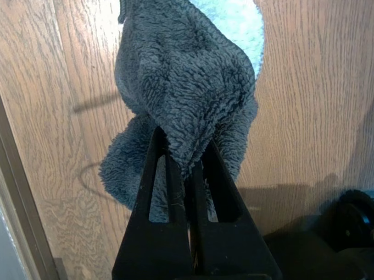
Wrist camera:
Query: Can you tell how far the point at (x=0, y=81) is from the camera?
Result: 46 cm
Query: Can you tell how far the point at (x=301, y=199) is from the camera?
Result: 59 cm
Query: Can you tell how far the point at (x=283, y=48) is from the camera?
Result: 48 cm
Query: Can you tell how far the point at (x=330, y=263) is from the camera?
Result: 45 cm
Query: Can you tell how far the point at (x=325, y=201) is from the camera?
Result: 59 cm
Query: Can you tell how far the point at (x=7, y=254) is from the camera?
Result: 47 cm
